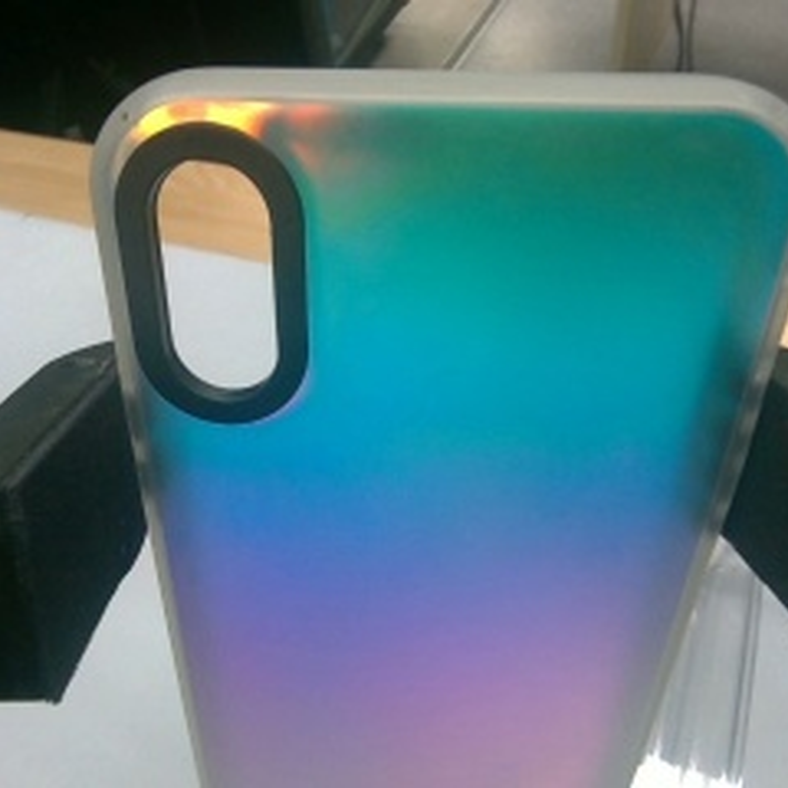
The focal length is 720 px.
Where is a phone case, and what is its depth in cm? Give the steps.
Pixel: (467, 444)
Edge pixels: (129, 428), (753, 428)
Size in the image = 753 - 129 = 624 px
True size ≈ 7.2 cm
Depth = focal length · true size / size in the image = 720 · 7.2 / 624 = 8.3 cm
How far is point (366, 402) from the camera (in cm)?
7.9
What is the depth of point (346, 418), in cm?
8.0
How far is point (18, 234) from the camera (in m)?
0.469
